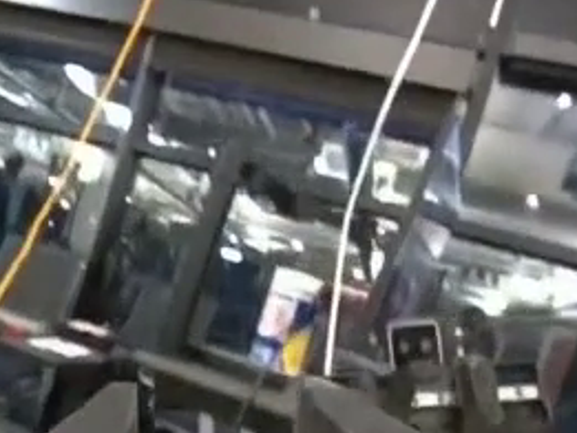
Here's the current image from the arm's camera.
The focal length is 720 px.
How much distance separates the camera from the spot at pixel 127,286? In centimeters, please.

Estimated at 368 centimeters.

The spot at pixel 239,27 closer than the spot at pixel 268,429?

nope

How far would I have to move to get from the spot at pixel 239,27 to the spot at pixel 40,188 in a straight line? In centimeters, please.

Around 137 centimeters.

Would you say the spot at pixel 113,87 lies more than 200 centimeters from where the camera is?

yep

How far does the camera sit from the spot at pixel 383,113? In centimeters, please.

Close to 356 centimeters.

